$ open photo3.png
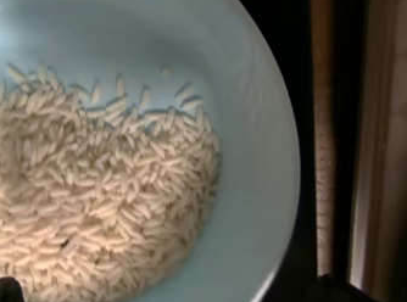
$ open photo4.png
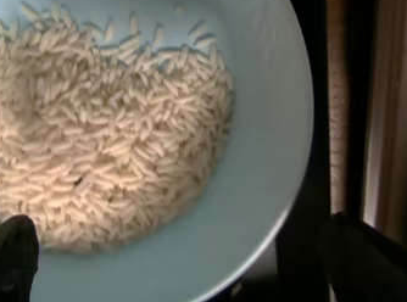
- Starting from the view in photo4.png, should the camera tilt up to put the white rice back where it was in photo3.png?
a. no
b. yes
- b
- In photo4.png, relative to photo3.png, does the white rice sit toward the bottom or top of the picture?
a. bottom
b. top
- b
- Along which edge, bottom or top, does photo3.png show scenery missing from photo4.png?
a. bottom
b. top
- b
